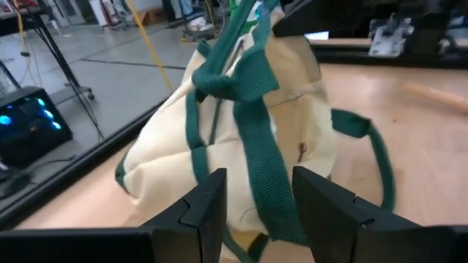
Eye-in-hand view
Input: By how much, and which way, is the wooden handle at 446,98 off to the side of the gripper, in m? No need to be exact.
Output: Right 0.27 metres
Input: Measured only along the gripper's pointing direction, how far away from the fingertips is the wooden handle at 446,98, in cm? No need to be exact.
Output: 22 centimetres
